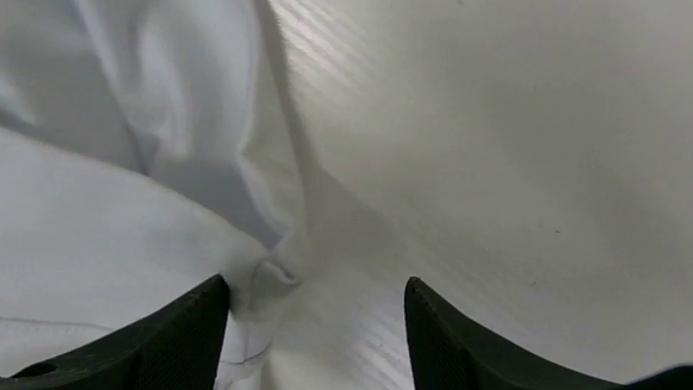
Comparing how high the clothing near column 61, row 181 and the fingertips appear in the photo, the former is higher.
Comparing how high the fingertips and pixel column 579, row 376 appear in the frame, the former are higher.
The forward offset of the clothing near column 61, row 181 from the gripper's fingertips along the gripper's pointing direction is 29 millimetres.
